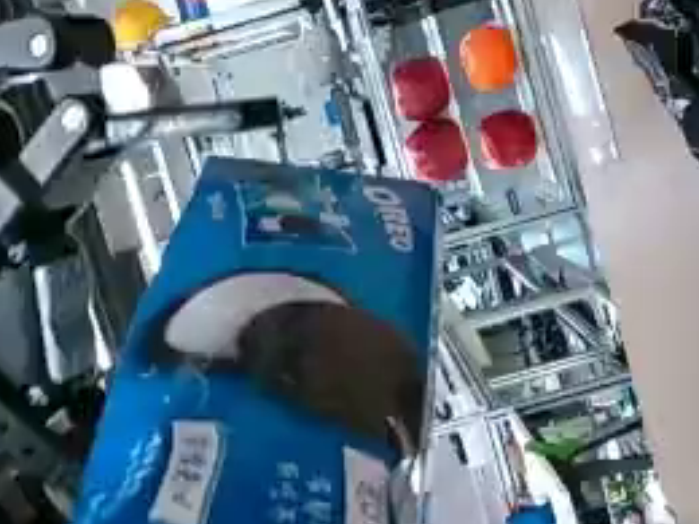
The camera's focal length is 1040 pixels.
Euclidean the surface at column 337, row 369–the surface at column 428, row 350 (mm):
23
range to the surface at column 428, row 350 (mm):
186
viewer distance to the surface at column 660, row 321 (mm):
1242
the surface at column 552, row 9 z-depth (mm):
1294
the surface at column 240, row 130 distance to camera (mm):
254
closest between the surface at column 694, row 47 and the surface at column 337, row 369:
surface at column 337, row 369
the surface at column 213, row 283 depth value (mm):
187
